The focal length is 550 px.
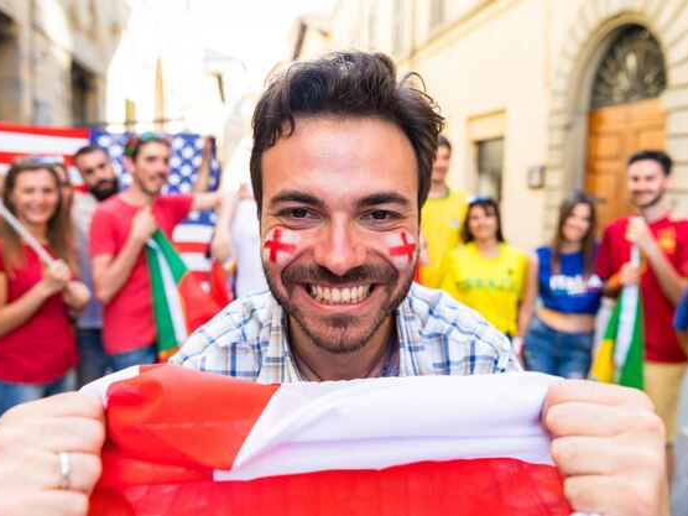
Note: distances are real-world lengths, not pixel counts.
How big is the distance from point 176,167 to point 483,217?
304cm

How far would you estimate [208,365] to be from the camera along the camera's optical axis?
1.56 meters

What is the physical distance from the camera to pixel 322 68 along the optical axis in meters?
1.47

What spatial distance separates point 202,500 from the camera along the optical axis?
1107 mm

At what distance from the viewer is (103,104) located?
11.8 metres

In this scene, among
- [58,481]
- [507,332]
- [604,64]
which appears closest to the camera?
[58,481]

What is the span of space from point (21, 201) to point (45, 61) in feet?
22.0

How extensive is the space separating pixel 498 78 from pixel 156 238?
1087cm

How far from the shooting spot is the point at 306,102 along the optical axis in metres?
1.43

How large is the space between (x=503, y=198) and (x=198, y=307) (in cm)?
1035

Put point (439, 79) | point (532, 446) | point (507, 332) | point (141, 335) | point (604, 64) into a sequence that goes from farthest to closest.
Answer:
point (439, 79) → point (604, 64) → point (507, 332) → point (141, 335) → point (532, 446)

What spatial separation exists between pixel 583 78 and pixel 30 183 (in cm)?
900

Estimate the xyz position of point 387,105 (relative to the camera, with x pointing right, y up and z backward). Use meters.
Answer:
(0.12, 0.40, -1.45)

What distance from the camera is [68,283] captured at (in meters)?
2.86

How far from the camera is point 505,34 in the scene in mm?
11790

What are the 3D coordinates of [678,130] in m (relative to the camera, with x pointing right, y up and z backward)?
(4.21, 1.60, -6.91)

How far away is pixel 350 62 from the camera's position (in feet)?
4.94

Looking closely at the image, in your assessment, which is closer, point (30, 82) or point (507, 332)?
point (507, 332)

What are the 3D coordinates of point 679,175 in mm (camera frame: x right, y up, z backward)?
(4198, 1036, -6866)

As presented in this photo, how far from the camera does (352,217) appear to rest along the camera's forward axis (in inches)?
54.1

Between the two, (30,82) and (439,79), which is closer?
(30,82)

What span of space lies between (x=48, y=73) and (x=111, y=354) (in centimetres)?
718

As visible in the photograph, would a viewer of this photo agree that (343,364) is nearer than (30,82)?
Yes
